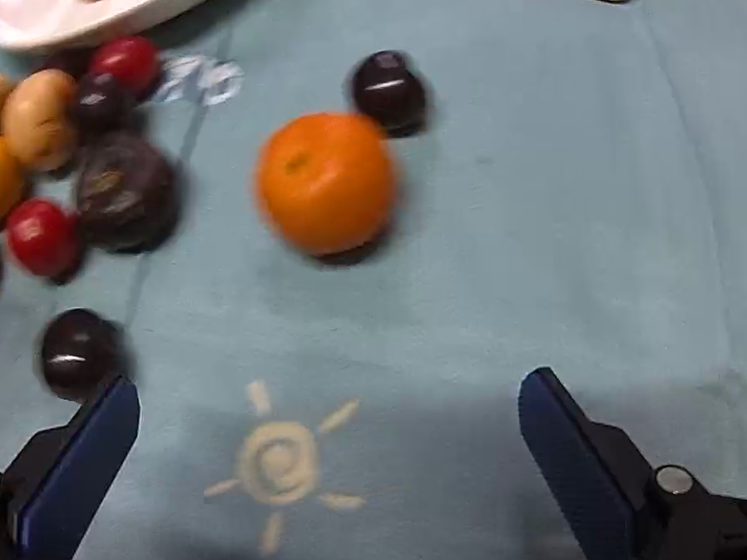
<question>From the camera's view, which side of the orange fruit seen at [325, 182] should I push, left or right, to slide it toward the large dark purple fruit seen at [126, 178]?</question>
<answer>Right.</answer>
<question>Which side of the large dark purple fruit seen at [126, 178], left or right from the camera's view, can a gripper come in from sideways with no risk of bumping the orange fruit seen at [325, 182]?</question>
<answer>Left.</answer>
